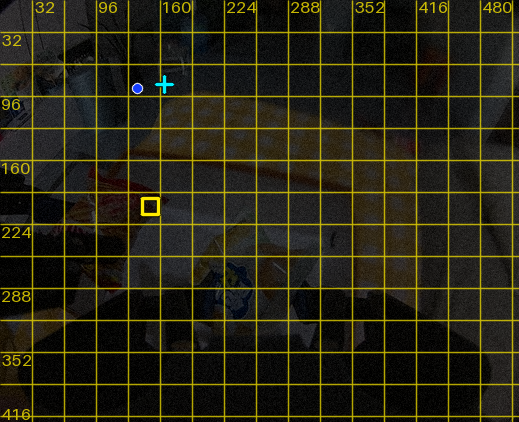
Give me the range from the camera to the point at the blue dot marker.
~141 centimeters

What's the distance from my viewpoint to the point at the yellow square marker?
~17 centimeters

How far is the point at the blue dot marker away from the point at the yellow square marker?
~172 centimeters

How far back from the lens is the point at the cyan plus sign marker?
~144 centimeters

